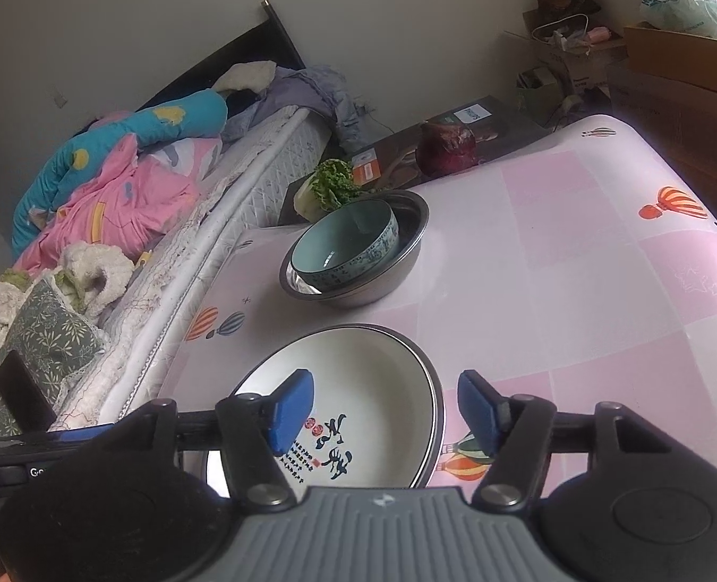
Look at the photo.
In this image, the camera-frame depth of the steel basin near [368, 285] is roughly 36 cm.
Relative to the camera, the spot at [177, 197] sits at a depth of 92 cm.
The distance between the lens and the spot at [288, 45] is 159 cm.
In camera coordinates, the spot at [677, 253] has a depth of 25 cm.
